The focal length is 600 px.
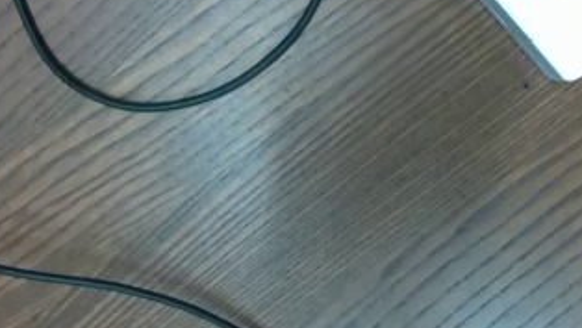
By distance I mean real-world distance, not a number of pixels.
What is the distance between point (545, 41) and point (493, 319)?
150mm

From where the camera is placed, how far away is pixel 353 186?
1.032 ft

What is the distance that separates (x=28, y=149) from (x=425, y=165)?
0.207m

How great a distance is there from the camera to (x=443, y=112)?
1.005 feet

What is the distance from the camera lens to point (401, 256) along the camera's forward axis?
319mm

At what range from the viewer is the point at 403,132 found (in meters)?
0.309

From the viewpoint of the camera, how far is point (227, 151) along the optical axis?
31.6 cm

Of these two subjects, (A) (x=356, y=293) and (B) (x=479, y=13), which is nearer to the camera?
(B) (x=479, y=13)

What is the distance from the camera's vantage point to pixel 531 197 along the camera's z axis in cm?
31.0

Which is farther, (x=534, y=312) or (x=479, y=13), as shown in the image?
(x=534, y=312)

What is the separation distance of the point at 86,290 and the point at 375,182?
168mm

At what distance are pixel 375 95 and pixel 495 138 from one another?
0.218 feet

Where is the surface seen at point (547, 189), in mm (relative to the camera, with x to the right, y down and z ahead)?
(136, 14, 309)

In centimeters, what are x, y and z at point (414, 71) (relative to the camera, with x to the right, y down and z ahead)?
(6.3, -4.7, 30.4)

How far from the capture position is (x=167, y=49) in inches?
12.20

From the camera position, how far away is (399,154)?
0.311 metres

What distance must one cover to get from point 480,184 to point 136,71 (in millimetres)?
187

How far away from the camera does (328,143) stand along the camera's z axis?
12.29 inches

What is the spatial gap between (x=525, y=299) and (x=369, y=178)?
0.109 m

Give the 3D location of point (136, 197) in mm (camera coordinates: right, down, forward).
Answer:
(-81, 18, 322)
